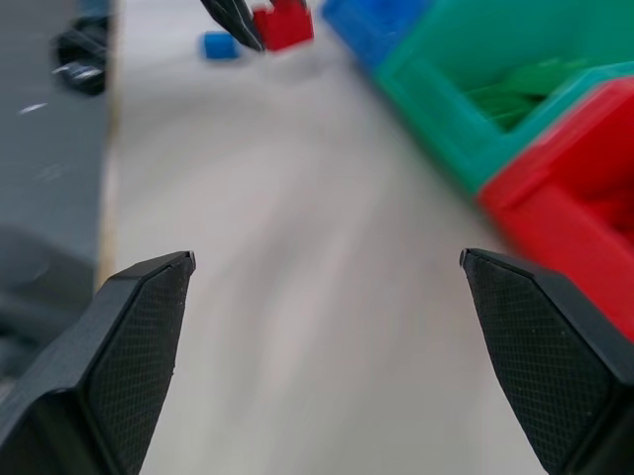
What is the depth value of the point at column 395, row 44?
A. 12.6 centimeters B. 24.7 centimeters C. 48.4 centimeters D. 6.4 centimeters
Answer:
B
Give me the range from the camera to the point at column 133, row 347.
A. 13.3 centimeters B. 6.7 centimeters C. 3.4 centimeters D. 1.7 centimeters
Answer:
B
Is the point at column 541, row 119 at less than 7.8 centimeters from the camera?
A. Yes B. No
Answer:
B
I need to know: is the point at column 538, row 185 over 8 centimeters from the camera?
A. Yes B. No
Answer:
A
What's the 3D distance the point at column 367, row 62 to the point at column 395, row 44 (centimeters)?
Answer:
2.5 centimeters
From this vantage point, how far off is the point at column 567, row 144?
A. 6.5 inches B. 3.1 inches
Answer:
A
